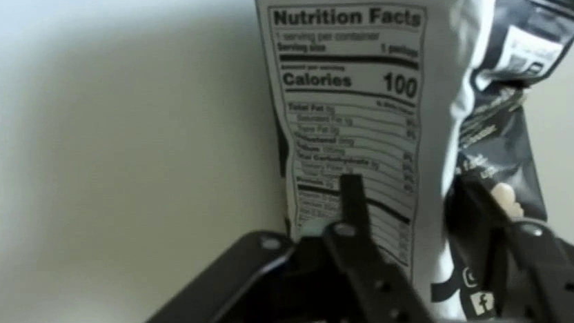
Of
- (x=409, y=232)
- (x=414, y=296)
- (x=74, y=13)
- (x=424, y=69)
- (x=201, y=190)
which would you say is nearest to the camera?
(x=414, y=296)

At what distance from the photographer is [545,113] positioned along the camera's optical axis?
0.722 feet

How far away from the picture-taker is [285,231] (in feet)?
0.743

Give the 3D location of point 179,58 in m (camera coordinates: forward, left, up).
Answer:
(0.203, 0.043, 0.041)

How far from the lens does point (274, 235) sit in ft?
0.413

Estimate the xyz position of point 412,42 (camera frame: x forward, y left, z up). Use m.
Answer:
(0.143, -0.036, 0.034)

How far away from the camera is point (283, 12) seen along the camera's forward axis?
0.164 metres

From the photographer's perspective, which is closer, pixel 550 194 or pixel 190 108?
pixel 190 108

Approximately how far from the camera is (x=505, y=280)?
0.132 metres

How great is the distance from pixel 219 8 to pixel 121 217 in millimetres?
96

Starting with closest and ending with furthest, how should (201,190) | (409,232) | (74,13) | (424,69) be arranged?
(424,69)
(409,232)
(74,13)
(201,190)

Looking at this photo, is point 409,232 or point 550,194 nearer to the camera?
point 409,232

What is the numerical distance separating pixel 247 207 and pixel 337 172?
0.056 metres

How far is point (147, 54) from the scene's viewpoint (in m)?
0.202

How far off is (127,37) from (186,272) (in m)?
0.103

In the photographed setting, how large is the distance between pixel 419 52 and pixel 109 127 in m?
0.129

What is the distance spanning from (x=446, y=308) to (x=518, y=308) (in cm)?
6.5

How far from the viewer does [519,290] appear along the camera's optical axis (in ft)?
0.381

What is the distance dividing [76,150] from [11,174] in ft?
0.090

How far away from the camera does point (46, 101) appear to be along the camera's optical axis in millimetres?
205

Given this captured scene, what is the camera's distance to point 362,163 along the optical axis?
17.3cm

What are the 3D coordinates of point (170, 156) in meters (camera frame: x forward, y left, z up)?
(0.214, 0.048, 0.002)

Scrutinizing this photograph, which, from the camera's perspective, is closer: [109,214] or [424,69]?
[424,69]
